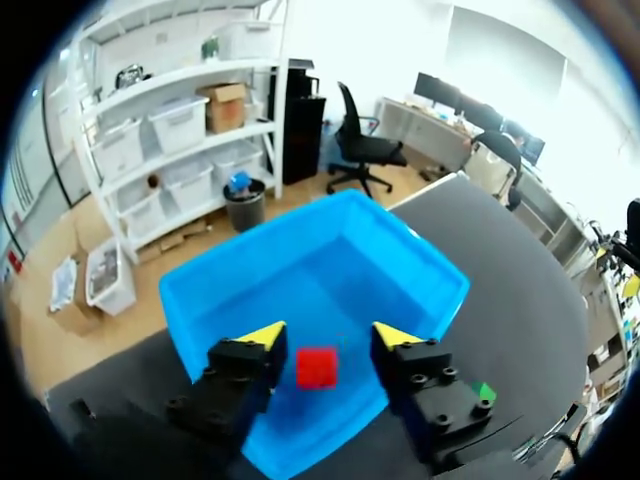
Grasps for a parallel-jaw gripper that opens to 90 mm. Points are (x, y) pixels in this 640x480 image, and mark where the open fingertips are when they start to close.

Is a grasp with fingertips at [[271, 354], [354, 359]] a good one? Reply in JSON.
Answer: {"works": true}

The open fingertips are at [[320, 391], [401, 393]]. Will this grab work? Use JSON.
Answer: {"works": false, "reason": "finger_hits_object"}

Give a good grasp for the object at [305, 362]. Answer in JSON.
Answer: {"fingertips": [[282, 370], [343, 371]]}

